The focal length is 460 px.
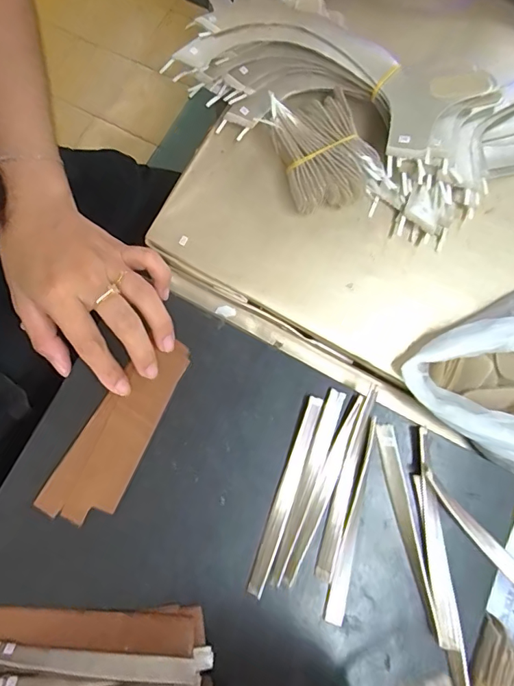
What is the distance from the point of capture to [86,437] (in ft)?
1.052

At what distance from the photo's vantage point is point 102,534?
316mm

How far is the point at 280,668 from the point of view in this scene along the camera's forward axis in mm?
319

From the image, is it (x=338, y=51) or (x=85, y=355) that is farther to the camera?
(x=338, y=51)

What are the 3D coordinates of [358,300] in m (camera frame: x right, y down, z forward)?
(0.078, -0.036, 0.361)

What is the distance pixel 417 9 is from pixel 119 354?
0.411 metres

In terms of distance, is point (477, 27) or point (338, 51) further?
point (477, 27)

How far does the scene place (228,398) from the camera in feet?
1.082

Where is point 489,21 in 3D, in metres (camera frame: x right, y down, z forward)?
(0.209, -0.288, 0.383)

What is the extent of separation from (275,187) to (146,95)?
1007 millimetres

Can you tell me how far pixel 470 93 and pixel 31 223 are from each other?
12.87 inches

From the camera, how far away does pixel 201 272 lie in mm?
354

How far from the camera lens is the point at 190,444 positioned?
1.063 ft

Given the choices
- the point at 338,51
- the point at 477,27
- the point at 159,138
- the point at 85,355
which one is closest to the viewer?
the point at 85,355

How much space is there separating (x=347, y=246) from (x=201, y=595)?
258 millimetres

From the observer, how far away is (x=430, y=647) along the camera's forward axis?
314 millimetres

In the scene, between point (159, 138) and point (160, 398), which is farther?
point (159, 138)

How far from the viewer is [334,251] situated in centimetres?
36.2

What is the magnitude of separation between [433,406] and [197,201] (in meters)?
0.230

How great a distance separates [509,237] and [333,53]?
0.661 ft

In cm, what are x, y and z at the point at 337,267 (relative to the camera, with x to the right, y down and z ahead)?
(6.3, -6.2, 36.2)

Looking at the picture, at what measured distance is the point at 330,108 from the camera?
1.119 feet

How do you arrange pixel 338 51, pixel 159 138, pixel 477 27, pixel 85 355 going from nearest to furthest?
pixel 85 355, pixel 338 51, pixel 477 27, pixel 159 138
